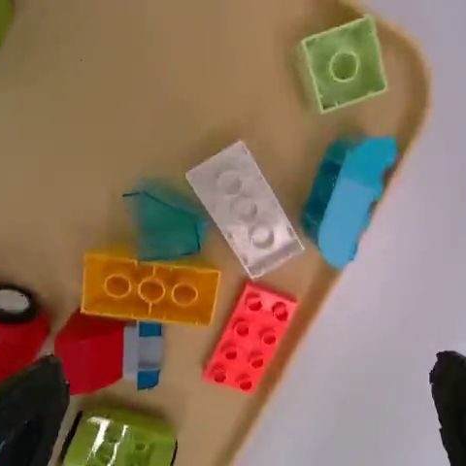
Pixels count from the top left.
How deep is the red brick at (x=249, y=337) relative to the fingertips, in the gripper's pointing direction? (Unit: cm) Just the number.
9.4
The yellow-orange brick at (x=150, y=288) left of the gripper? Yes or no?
yes
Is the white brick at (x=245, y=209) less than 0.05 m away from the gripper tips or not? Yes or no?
no
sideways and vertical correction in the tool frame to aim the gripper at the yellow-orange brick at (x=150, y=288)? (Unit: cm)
4.8 to the left and 3.1 down
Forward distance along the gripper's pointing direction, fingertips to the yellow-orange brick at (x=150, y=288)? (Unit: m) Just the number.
0.085
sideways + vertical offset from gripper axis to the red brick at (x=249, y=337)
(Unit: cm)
0.1 to the left and 7.0 down
